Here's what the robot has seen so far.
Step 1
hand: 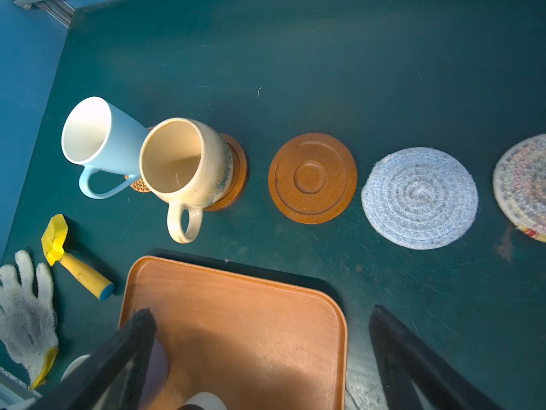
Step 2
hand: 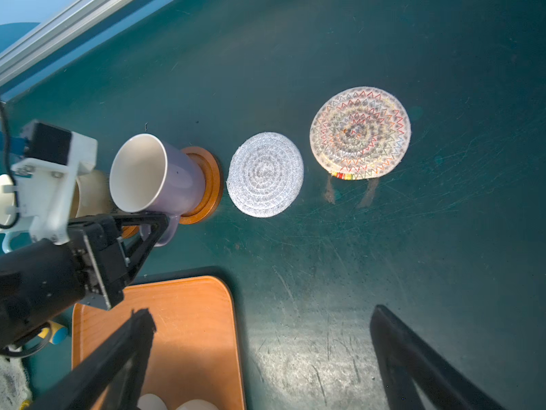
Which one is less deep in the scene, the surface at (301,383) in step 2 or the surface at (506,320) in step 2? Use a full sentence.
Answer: Measured from the camera, the closer of the surface at (301,383) in step 2 and the surface at (506,320) in step 2 is the surface at (506,320) in step 2.
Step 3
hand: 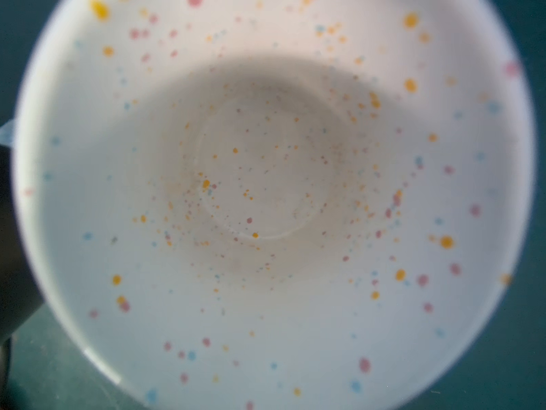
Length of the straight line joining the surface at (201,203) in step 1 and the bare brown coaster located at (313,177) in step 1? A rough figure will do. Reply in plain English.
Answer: Straight-line distance, the surface at (201,203) in step 1 to the bare brown coaster located at (313,177) in step 1: 14 cm.
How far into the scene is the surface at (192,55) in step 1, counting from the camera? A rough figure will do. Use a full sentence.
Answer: Seen from the camera, the surface at (192,55) in step 1 lies at a depth of 38 cm.
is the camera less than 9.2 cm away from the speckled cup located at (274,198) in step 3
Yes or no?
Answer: no
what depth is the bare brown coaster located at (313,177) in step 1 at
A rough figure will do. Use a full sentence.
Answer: Seen from the camera, the bare brown coaster located at (313,177) in step 1 lies at a depth of 30 cm.
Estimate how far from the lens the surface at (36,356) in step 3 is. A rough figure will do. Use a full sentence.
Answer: In camera coordinates, the surface at (36,356) in step 3 has a depth of 15 cm.
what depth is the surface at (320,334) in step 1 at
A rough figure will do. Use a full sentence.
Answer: From the lens, the surface at (320,334) in step 1 is about 28 cm away.
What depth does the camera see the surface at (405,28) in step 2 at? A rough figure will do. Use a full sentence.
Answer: The distance between the camera and the surface at (405,28) in step 2 comes out to 27 cm.
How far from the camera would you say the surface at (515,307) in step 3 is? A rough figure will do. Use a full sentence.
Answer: The range from the camera to the surface at (515,307) in step 3 is 18 cm.
